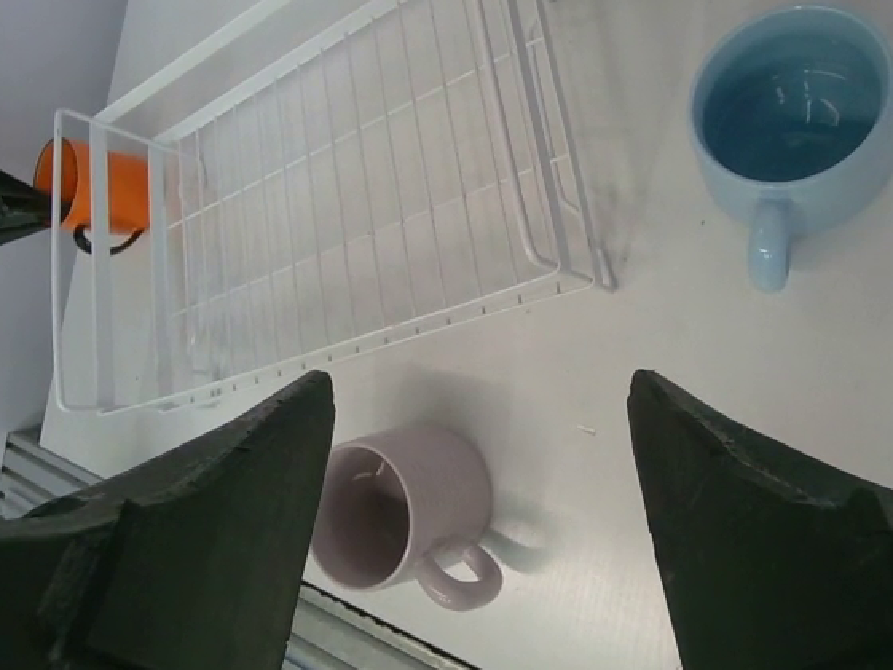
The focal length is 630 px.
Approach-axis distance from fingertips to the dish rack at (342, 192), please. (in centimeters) 32.6
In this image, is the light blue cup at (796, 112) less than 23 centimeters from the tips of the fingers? No
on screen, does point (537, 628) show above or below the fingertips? Below
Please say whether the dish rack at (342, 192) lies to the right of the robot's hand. No
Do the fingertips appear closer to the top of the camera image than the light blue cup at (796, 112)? No
